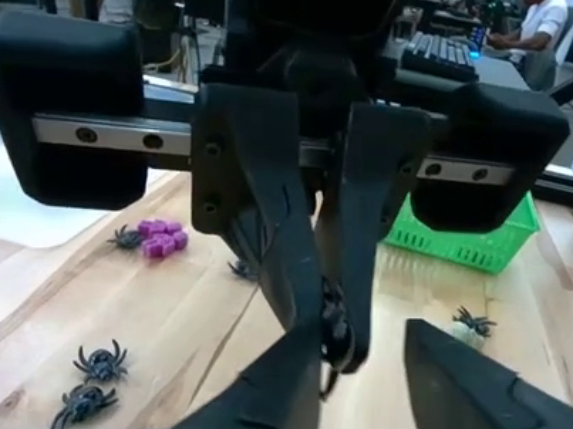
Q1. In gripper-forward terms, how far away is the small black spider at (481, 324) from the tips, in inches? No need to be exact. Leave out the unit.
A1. 8

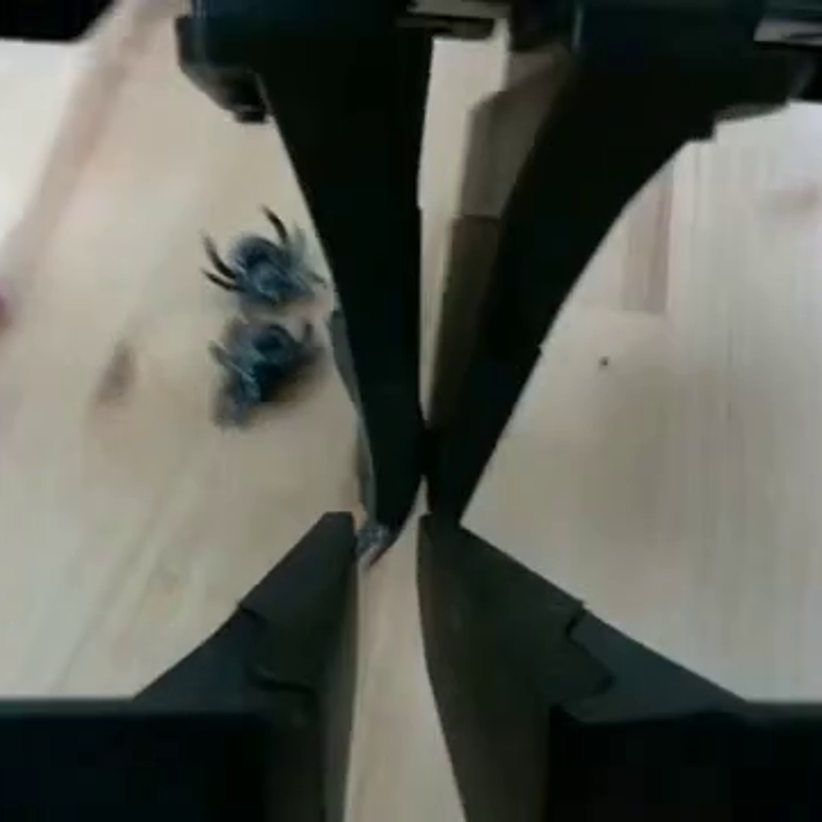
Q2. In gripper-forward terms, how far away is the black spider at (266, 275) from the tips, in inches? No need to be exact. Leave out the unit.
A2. 4

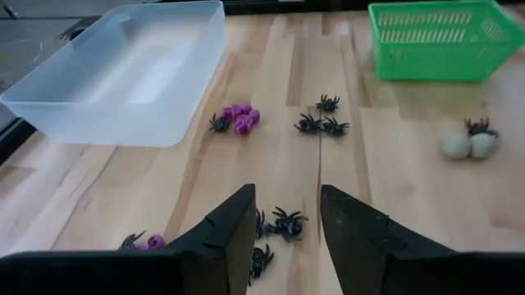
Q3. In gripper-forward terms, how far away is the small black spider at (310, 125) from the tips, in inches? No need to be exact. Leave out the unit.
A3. 7

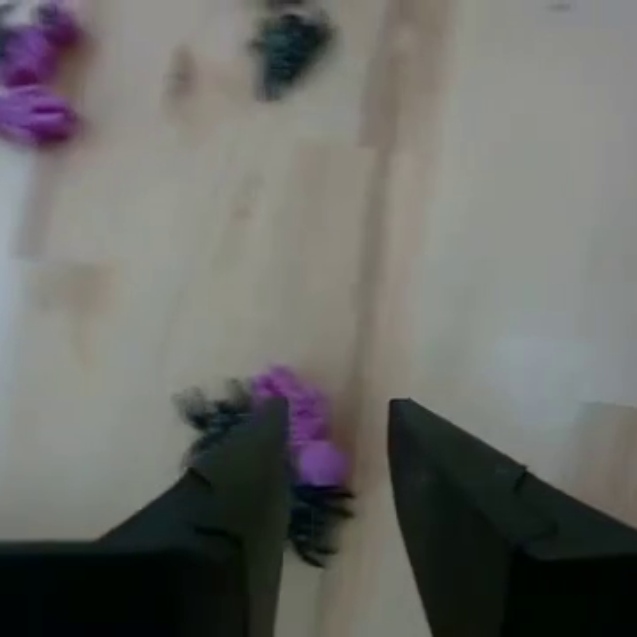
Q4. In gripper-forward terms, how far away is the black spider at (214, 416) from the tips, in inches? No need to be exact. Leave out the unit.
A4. 2

